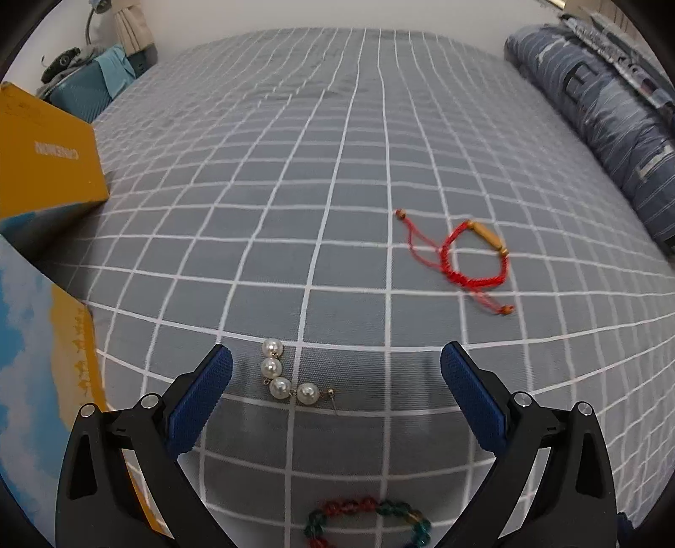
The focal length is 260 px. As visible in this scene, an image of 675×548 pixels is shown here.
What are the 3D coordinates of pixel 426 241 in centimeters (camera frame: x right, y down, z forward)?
(6.7, -2.6, 18.3)

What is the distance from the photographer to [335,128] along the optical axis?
283 millimetres

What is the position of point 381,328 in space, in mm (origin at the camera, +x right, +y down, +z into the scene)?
(26, 30, 149)

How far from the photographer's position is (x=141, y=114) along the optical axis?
1.305 ft

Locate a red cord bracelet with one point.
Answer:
[472,256]

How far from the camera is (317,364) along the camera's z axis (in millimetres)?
137

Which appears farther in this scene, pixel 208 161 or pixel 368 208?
pixel 208 161

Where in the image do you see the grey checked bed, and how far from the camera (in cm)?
(338, 147), 25.7 cm

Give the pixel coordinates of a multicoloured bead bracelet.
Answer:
(367,522)

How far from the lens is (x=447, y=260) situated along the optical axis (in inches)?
6.78

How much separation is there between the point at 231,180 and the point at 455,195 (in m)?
0.215

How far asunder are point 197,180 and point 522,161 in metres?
0.420

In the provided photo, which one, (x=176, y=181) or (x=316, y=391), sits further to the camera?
(x=176, y=181)

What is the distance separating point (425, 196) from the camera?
21.3 centimetres

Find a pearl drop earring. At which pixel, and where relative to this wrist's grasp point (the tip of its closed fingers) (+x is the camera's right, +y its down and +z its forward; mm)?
[280,388], offset (-29, 24, -5)

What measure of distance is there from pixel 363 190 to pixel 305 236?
0.231 ft

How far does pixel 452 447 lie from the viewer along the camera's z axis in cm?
11.0

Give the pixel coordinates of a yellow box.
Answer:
[46, 169]

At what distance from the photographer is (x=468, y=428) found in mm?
115

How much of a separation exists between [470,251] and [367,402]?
0.134 meters

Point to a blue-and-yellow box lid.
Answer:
(38, 358)

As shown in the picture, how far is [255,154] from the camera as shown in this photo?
0.253 meters

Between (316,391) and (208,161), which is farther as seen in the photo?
(208,161)
